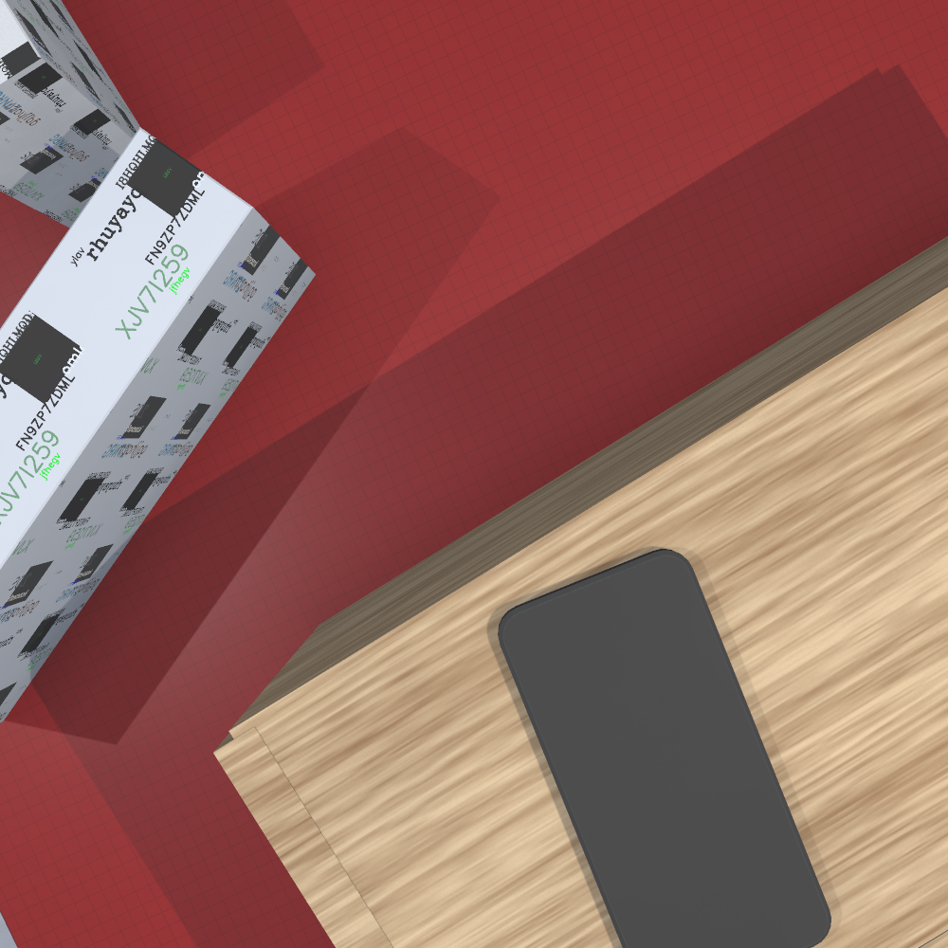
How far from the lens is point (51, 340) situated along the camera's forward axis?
1.532 ft

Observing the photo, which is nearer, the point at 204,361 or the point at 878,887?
the point at 878,887

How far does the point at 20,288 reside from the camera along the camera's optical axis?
0.653m

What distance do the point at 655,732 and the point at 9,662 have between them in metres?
0.341

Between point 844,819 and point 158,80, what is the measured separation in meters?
0.512

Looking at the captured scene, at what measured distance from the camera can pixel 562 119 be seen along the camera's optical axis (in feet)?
2.135

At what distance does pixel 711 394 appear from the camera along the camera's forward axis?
0.570 meters

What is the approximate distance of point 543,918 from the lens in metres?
0.415

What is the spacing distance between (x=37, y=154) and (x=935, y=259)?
417 millimetres

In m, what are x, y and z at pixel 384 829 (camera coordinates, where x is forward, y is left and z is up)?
(0.414, 0.031, -0.125)

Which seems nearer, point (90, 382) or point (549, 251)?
point (90, 382)

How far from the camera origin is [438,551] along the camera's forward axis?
0.654 m

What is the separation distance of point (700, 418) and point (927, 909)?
0.201 m

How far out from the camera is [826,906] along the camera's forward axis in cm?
40.7

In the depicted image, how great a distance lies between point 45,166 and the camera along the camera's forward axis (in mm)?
553

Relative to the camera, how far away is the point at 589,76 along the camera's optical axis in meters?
0.650

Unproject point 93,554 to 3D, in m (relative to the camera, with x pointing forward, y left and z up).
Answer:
(0.598, 0.193, -0.041)

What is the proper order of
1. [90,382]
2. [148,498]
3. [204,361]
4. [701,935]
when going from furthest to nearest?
[148,498]
[204,361]
[90,382]
[701,935]

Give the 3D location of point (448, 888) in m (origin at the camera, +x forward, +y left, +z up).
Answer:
(0.415, 0.009, -0.146)

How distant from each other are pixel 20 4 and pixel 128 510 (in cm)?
24.3

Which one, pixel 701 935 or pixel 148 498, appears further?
pixel 148 498

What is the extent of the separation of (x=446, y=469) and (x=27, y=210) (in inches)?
10.71

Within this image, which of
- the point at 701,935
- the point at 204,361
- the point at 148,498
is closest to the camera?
the point at 701,935
